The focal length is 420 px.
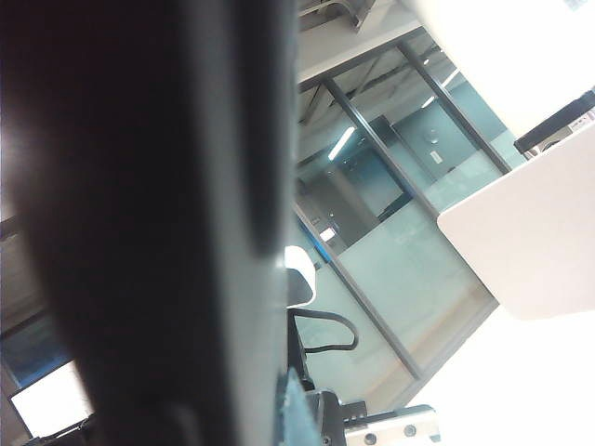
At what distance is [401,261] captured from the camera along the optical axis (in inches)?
145.07

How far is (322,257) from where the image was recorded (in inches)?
137.37

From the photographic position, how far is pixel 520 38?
3.047 metres

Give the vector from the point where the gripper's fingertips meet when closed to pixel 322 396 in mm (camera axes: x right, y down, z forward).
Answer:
(19, 53, 123)

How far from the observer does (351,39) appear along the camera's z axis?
3.614 m

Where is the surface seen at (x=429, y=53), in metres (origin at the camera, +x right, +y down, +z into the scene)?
(1.255, -1.675, 4.226)

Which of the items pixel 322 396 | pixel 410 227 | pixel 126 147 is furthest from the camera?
pixel 410 227

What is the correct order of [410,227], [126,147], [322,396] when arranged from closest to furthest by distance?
[126,147] < [322,396] < [410,227]

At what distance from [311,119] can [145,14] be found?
12.818 ft

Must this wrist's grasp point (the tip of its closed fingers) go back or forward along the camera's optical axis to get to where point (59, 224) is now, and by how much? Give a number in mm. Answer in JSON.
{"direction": "back", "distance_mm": 36}

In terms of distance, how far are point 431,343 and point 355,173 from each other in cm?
159.9

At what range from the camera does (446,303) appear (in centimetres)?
368.4

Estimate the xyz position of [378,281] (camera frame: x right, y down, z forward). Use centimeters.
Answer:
(64.0, 50.1, 356.0)

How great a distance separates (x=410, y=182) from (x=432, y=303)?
109.9 centimetres

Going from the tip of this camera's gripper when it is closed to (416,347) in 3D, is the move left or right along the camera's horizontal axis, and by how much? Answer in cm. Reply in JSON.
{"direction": "right", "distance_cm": 93.3}

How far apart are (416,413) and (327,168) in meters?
3.601

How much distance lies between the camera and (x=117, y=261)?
6.2cm

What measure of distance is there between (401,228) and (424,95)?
1.490 meters

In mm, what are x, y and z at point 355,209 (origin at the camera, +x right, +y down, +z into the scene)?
(466, -108, 3724)

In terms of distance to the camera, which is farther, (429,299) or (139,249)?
(429,299)

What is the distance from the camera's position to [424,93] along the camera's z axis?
4327mm

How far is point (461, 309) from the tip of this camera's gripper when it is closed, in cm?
393.4

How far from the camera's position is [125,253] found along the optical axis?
0.204 feet

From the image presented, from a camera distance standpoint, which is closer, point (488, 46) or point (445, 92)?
point (488, 46)

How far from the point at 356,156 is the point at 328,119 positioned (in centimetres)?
43.0

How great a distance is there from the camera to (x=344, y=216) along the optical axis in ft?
12.022

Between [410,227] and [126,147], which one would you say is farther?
[410,227]
